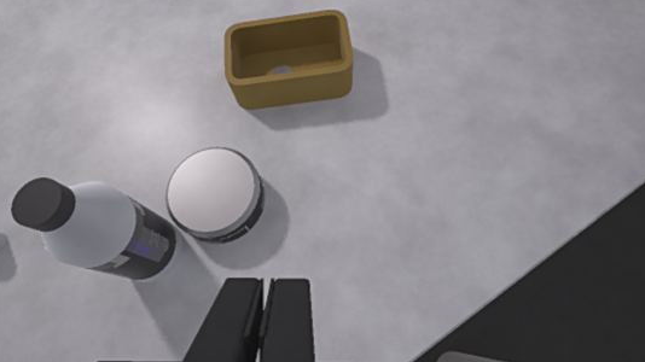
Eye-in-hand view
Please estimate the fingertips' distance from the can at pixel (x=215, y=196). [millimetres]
The gap is 214 millimetres.
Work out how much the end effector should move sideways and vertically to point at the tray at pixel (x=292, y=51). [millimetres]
3 millimetres right and 150 millimetres up to line up with the tray.
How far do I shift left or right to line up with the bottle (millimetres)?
Something like 119 millimetres left.
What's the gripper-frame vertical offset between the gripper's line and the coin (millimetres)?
Looks like 129 millimetres up.
